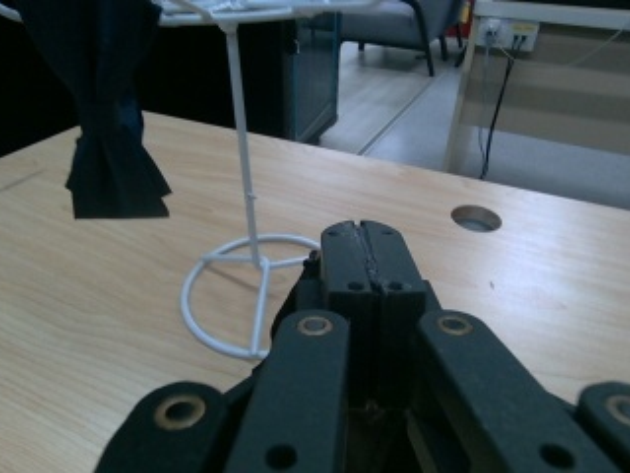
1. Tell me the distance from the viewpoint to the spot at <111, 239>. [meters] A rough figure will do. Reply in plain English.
The z-distance from the camera to the spot at <111, 239> is 0.39 m.
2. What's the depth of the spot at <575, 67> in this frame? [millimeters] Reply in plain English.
Measured from the camera, the spot at <575, 67> is 1247 mm away.
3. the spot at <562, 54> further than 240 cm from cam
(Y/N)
N
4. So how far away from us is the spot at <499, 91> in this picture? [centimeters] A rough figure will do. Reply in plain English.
The camera is separated from the spot at <499, 91> by 136 cm.
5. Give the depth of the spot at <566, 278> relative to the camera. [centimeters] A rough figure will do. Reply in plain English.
The spot at <566, 278> appears at a camera distance of 35 cm.
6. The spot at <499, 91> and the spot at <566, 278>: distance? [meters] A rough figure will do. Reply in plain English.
Going straight from the spot at <499, 91> to the spot at <566, 278> covers 1.19 m.
